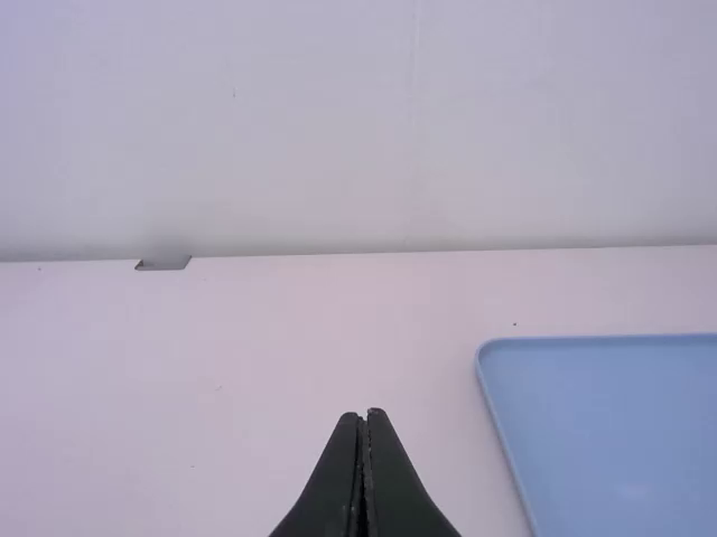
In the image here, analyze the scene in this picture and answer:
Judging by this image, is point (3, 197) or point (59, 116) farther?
point (3, 197)

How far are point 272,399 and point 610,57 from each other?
1.691ft

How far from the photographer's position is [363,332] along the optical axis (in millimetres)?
433

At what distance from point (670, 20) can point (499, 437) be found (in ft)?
1.599

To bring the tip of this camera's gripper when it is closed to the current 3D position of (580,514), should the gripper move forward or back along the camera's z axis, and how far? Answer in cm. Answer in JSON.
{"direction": "forward", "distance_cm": 17.6}

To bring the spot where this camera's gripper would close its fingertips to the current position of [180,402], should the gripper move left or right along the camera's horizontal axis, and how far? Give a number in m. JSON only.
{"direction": "left", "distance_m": 0.147}

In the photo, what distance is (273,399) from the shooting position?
35.9cm

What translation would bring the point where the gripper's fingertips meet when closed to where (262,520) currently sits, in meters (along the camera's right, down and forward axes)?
(-0.061, 0.120, 0.178)

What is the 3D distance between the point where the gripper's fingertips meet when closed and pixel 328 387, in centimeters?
28.4

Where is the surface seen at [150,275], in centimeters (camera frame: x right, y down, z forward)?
(-25.3, 0.2, 53.0)

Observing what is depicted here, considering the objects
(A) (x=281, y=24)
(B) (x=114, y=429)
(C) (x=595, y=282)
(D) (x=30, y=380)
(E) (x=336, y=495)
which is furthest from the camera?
(C) (x=595, y=282)

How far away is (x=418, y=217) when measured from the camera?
587 mm

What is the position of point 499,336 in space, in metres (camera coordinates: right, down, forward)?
(0.135, 0.061, 0.426)

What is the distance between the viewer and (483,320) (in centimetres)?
44.8

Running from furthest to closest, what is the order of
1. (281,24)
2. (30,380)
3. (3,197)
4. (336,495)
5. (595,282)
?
(3,197) > (595,282) > (281,24) > (30,380) > (336,495)

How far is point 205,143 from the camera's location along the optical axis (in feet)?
1.745

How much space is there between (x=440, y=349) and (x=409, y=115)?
0.924ft

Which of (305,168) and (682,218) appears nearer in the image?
(305,168)

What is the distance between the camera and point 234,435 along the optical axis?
1.079 feet

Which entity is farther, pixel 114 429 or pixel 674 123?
pixel 674 123

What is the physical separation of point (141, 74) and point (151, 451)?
15.97 inches

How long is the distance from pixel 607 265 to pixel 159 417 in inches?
20.52

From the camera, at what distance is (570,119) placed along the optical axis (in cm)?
52.6

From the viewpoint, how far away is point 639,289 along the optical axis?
497mm

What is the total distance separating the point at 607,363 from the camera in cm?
38.9

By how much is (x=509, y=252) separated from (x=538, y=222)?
66mm

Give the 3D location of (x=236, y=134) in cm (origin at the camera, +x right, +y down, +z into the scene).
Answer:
(-14.8, -16.8, 52.8)
